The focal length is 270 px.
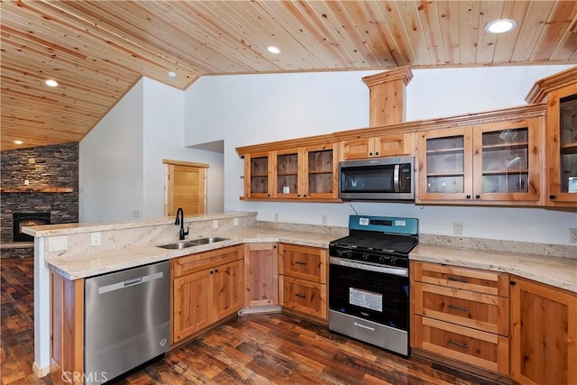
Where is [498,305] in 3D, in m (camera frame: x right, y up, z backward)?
(1.55, -0.83, -2.01)

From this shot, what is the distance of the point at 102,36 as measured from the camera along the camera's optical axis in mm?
3475

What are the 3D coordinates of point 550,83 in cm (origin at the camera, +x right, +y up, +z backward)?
(184, 77, -191)

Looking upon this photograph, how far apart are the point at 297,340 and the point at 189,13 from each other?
3.15 m

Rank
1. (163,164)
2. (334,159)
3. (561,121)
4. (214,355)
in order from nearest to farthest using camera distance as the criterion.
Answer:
1. (561,121)
2. (214,355)
3. (334,159)
4. (163,164)

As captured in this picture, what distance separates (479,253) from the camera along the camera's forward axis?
2357mm

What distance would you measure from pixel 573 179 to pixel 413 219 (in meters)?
1.22

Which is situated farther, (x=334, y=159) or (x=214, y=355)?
(x=334, y=159)

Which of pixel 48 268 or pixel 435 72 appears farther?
pixel 435 72

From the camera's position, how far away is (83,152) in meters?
6.02

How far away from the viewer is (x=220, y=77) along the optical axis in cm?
457

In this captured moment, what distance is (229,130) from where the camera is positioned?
4.46 metres

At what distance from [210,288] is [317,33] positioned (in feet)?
8.44

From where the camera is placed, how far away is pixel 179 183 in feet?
16.7

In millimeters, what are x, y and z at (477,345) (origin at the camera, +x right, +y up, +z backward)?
(1441, -1169, -2078)

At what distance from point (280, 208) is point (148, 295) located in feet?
6.84

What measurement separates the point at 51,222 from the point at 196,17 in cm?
629

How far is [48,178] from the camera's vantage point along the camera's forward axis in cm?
618

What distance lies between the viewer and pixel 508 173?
2227 millimetres

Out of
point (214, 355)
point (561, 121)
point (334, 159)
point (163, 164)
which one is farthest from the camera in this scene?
point (163, 164)

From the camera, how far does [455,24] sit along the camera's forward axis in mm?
1956

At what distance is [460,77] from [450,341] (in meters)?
2.39

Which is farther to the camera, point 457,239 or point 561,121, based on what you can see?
point 457,239
